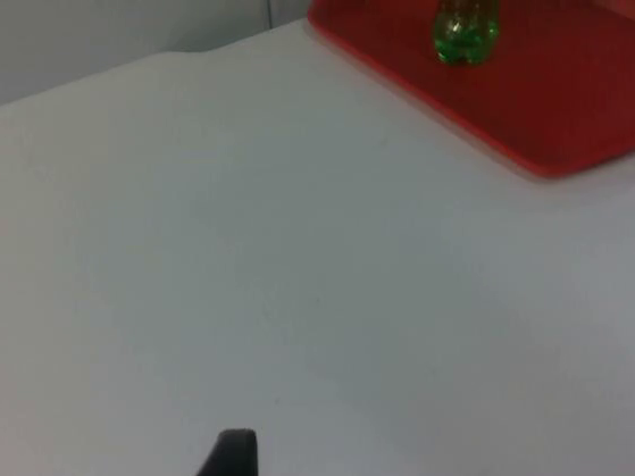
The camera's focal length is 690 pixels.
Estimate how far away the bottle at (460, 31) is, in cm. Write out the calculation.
Real span ≈ 5.9 cm
Edges: (433, 31), (498, 31)
Apparent span = 498 − 433 = 65 px
Distance = focal length × real span / apparent span = 690 × 5.9 / 65 = 62.6 cm
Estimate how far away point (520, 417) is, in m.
0.430
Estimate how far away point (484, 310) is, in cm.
48.5
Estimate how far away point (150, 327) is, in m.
0.503
